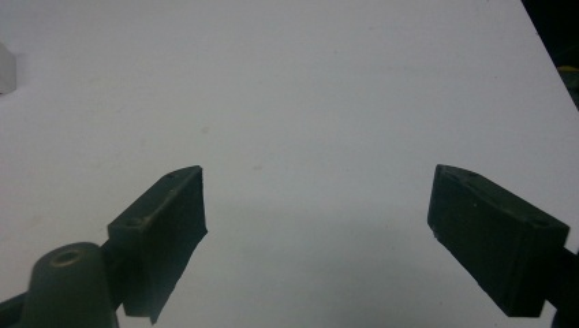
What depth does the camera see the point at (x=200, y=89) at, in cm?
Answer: 26.6 cm.
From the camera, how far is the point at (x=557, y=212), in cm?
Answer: Close to 15.8 cm.
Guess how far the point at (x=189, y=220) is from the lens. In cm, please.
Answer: The camera is 8.5 cm from the point at (x=189, y=220).
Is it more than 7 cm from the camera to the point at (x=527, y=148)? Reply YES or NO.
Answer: YES
